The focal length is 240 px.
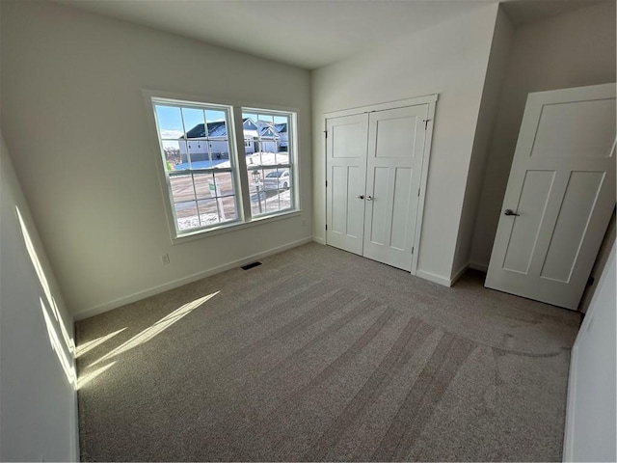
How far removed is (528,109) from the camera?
2.16m

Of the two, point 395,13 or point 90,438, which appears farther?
point 395,13

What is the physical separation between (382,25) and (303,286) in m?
2.76

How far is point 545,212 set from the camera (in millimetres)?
2270

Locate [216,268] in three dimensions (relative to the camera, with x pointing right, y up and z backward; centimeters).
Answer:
(-120, -48, -316)

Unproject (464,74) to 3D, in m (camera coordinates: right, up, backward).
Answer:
(1.45, 1.46, -2.25)

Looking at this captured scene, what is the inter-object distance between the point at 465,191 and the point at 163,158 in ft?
10.4

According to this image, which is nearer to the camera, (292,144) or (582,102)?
(582,102)

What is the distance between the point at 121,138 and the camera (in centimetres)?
226

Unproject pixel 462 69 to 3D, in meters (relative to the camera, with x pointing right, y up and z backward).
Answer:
(1.43, 1.50, -2.26)

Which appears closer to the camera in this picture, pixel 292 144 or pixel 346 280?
pixel 346 280

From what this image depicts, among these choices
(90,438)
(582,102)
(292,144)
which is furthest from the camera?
(292,144)

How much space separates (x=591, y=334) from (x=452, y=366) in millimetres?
823

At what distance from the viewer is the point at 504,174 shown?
2.70 meters

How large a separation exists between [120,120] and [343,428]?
300 centimetres

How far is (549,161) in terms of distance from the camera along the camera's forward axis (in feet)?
7.10

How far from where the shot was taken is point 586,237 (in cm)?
213

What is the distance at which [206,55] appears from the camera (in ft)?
8.52

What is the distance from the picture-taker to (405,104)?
2674 mm

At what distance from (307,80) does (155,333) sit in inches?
143

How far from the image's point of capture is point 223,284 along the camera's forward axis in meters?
2.92

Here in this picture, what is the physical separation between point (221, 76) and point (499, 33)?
274cm

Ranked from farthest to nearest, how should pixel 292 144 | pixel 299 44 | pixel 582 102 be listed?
1. pixel 292 144
2. pixel 299 44
3. pixel 582 102
